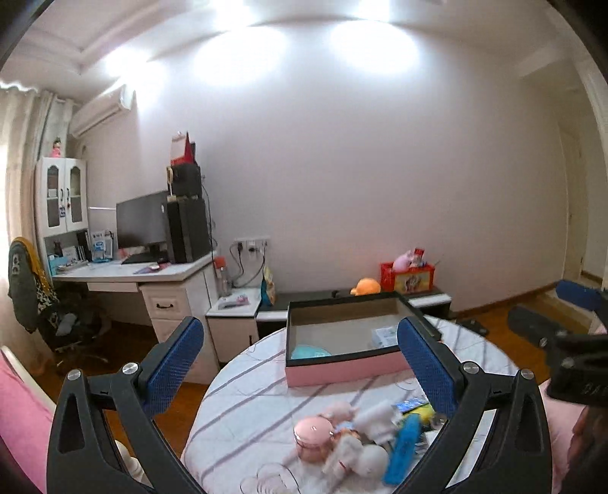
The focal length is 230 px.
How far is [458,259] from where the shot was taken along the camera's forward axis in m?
1.50

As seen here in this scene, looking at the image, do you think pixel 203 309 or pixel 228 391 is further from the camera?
pixel 203 309

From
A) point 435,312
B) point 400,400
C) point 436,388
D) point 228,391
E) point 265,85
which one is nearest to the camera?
point 436,388

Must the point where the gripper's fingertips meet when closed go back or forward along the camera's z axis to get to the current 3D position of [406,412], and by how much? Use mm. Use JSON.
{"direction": "forward", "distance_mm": 110}

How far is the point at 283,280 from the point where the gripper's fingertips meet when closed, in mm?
1448

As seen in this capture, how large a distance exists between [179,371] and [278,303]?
4.490 ft

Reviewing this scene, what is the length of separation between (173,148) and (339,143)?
105.6 centimetres

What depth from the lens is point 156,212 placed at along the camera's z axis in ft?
4.42

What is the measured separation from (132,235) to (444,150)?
2.35 meters

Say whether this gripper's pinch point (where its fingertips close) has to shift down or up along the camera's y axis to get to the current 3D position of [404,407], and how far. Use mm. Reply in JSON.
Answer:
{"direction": "down", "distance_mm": 184}

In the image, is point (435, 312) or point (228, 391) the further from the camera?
point (435, 312)

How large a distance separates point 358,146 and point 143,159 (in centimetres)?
160.6

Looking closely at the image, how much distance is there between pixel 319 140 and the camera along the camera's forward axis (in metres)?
1.39

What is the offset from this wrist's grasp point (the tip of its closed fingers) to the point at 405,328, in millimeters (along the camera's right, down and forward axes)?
(51, 2, -32)

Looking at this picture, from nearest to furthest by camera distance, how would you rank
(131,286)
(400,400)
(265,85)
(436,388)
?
(436,388) < (400,400) < (131,286) < (265,85)

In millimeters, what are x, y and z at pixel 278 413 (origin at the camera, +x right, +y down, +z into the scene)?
(-28, 236, 279)

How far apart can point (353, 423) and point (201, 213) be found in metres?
1.40

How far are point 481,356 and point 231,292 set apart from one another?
1.44 meters

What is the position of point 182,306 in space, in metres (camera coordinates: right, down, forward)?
(-0.583, 0.284, 1.057)

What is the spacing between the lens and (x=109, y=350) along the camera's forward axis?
4.522 feet

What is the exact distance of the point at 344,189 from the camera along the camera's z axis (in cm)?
144.5

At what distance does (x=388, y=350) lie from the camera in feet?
1.09

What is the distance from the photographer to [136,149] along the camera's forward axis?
143.0 centimetres

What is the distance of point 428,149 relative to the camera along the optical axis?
1365mm

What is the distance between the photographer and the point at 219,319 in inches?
48.02

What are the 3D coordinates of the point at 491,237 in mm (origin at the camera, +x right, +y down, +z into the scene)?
(1607, -107, 1458)

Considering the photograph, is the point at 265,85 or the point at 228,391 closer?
the point at 228,391
